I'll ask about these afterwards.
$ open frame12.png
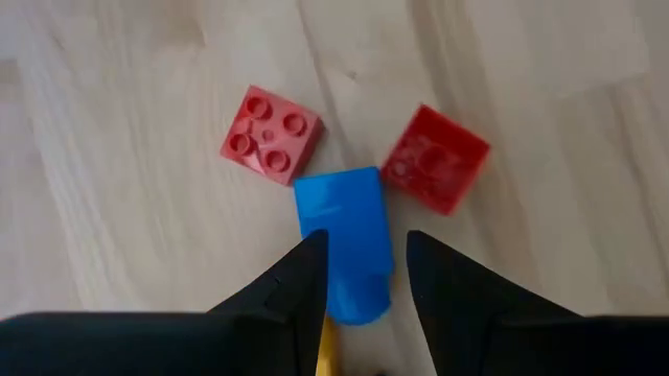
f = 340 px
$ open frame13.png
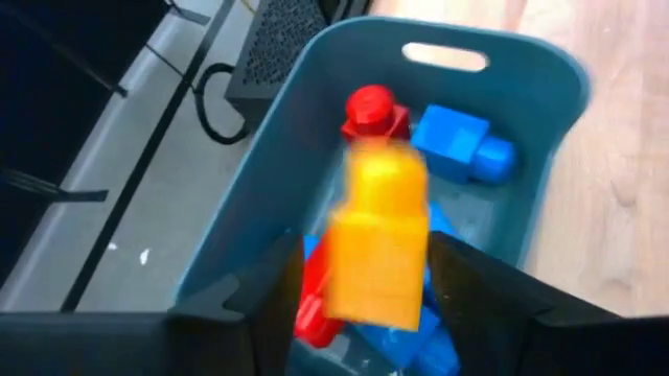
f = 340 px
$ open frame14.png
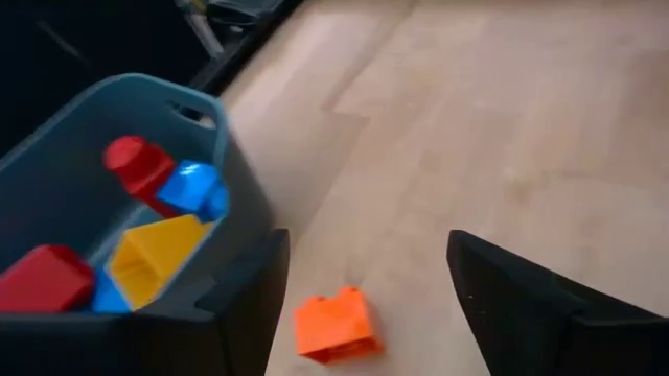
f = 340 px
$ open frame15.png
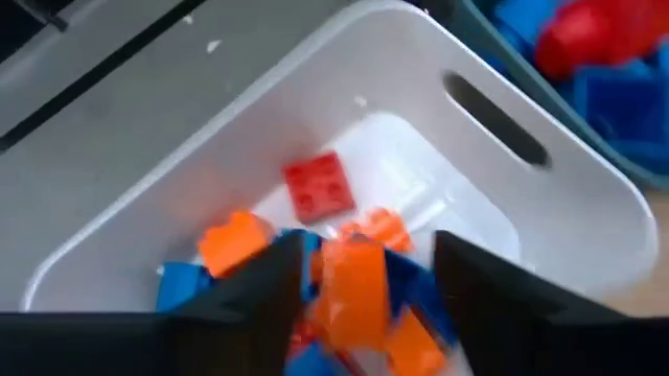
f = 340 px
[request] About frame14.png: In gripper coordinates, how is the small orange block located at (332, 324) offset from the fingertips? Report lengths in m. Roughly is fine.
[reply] left by 0.01 m, down by 0.05 m and forward by 0.02 m
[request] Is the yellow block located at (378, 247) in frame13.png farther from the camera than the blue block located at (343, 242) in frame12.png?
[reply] nope
